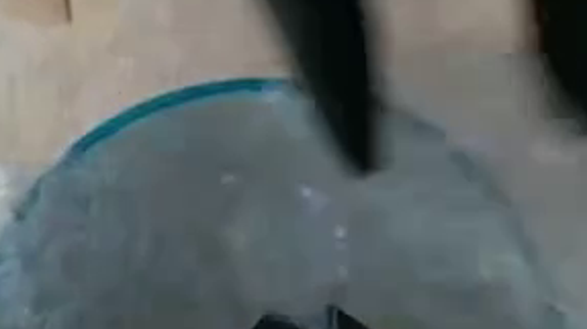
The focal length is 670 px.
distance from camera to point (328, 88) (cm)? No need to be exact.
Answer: Looking through the camera, point (328, 88) is about 8 cm away.
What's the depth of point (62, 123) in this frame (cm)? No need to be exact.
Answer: Point (62, 123) appears at a camera distance of 21 cm.
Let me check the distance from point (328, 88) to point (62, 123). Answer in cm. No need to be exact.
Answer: The real-world distance between point (328, 88) and point (62, 123) is approximately 15 cm.
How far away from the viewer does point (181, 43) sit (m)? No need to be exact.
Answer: The camera is separated from point (181, 43) by 0.22 m.
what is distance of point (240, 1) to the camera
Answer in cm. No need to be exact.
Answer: From the lens, point (240, 1) is about 23 cm away.
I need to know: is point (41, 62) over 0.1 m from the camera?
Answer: yep
